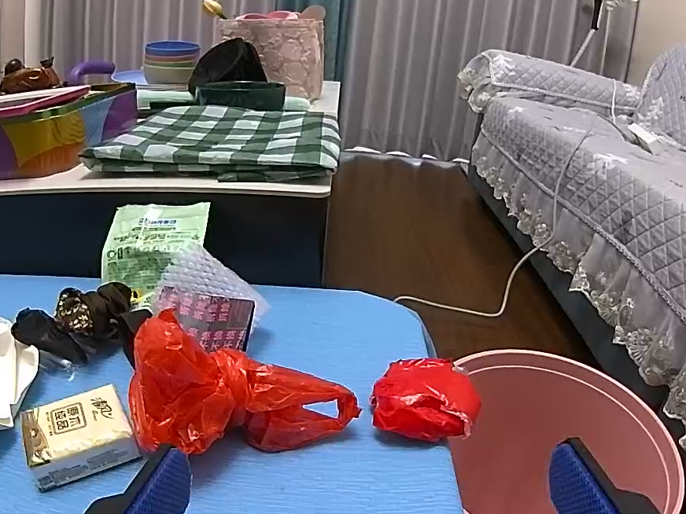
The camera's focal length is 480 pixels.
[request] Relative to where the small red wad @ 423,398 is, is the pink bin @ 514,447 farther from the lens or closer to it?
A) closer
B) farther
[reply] B
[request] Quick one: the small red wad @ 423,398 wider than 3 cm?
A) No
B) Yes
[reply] B
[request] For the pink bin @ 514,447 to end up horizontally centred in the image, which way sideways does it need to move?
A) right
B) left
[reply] B
